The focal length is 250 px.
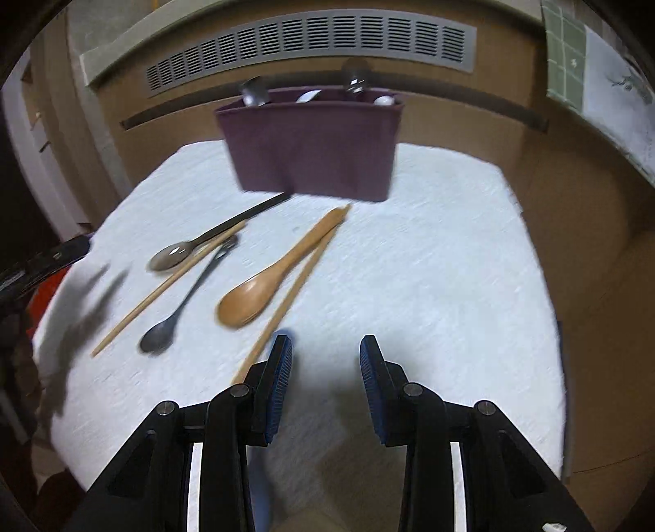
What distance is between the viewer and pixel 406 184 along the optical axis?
0.268 meters

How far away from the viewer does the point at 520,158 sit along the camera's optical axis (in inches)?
11.29

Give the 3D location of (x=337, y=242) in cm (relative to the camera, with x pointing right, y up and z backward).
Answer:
(1.0, 3.1, -21.5)

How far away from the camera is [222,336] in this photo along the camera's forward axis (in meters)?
0.165

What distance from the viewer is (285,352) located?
10.4 cm

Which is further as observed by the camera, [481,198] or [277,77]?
[277,77]

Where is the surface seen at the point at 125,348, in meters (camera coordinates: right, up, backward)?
(-0.171, -0.059, -0.157)

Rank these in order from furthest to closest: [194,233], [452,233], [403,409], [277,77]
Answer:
[277,77] → [194,233] → [452,233] → [403,409]

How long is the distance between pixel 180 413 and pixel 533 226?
1.871ft

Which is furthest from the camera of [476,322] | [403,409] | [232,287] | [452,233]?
[452,233]

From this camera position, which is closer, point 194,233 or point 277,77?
point 194,233

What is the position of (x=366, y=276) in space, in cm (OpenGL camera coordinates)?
(3.1, 0.1, -19.1)

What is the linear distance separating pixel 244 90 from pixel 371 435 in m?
0.350

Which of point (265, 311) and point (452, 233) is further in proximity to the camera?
point (452, 233)

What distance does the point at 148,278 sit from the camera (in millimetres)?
203

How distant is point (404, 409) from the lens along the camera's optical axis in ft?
0.229

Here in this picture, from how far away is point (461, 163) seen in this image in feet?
0.996

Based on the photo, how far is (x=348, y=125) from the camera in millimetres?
188

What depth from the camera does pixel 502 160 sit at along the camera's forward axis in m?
0.304

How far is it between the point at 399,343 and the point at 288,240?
12.9 cm

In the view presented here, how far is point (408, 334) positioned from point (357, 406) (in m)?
0.059

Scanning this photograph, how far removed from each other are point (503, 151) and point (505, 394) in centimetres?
36.7

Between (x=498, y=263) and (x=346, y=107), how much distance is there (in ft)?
0.622
